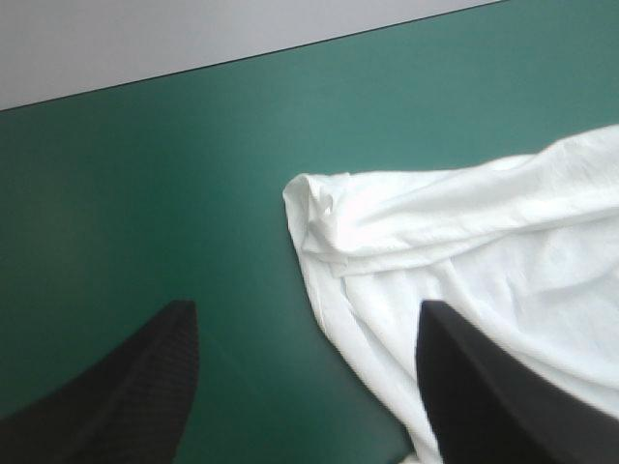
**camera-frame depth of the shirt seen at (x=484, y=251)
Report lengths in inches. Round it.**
15 in

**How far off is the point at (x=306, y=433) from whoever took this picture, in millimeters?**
347 mm

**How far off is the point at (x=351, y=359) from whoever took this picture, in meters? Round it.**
0.35 m

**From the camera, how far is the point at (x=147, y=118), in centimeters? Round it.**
44 cm

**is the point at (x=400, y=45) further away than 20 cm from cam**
Yes

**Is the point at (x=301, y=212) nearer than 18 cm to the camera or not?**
No

